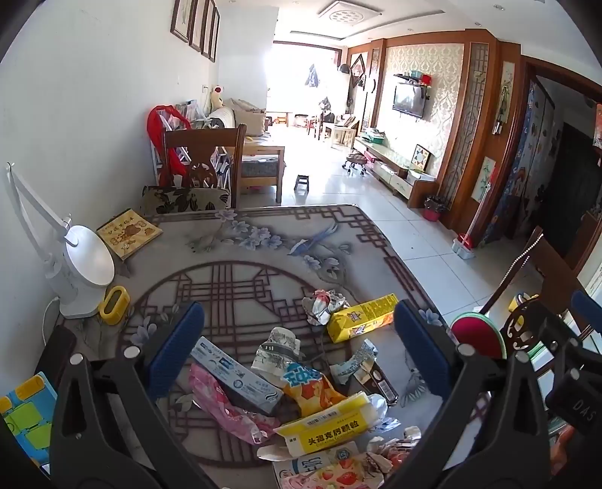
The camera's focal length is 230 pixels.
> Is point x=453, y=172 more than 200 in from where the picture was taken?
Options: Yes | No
No
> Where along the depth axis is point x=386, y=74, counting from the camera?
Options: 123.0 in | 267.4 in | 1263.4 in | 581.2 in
123.0 in
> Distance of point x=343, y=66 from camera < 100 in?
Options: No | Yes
No
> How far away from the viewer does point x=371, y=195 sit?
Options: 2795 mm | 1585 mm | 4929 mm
2795 mm
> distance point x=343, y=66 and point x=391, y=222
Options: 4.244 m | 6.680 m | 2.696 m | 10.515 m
4.244 m
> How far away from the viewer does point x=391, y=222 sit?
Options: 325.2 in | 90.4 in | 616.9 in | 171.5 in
90.4 in
